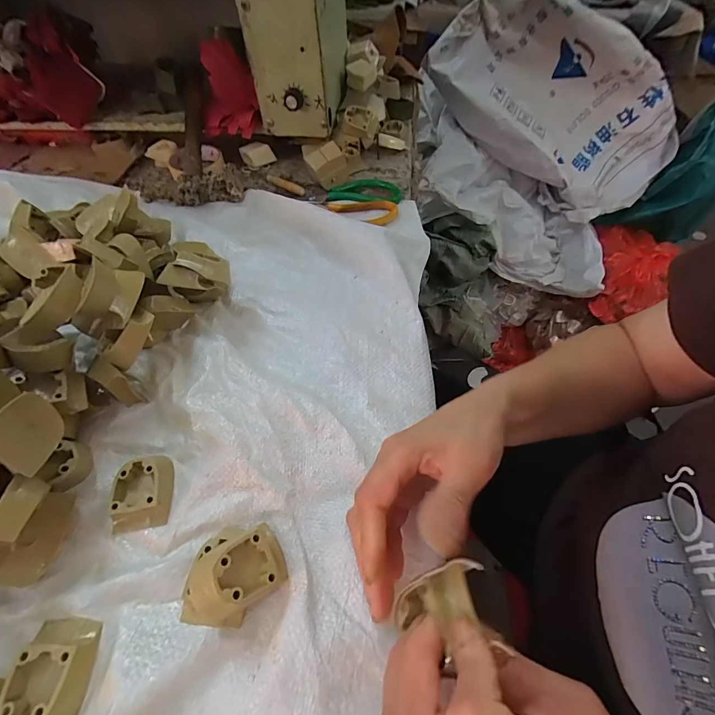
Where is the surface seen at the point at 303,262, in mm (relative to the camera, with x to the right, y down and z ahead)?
(-65, -114, 438)

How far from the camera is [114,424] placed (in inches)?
12.62

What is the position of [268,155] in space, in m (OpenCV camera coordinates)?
(-0.141, -0.321, 0.579)

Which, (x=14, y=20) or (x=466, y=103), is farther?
(x=466, y=103)

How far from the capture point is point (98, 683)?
218 millimetres

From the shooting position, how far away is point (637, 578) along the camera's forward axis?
0.799 feet

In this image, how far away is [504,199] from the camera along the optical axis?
3.210 feet

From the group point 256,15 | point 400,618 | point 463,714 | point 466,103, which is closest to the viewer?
point 463,714

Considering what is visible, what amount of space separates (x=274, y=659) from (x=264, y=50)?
642 millimetres

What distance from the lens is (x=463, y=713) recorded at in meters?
0.12

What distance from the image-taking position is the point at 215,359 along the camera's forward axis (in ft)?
1.11

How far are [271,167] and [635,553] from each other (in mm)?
639

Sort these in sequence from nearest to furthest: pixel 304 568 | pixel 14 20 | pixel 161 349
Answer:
pixel 304 568 → pixel 161 349 → pixel 14 20

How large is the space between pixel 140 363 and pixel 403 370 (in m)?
0.25

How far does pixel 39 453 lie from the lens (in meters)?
0.24

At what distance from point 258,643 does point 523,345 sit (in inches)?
46.37

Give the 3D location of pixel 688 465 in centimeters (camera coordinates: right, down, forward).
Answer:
(19.6, 6.4, 21.8)

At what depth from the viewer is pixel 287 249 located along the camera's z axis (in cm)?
45.2

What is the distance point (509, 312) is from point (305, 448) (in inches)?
38.44

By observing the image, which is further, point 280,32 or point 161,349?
point 280,32

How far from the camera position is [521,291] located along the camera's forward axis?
109.0 cm

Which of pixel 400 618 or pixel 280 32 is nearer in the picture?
pixel 400 618

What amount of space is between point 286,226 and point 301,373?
21.9 centimetres
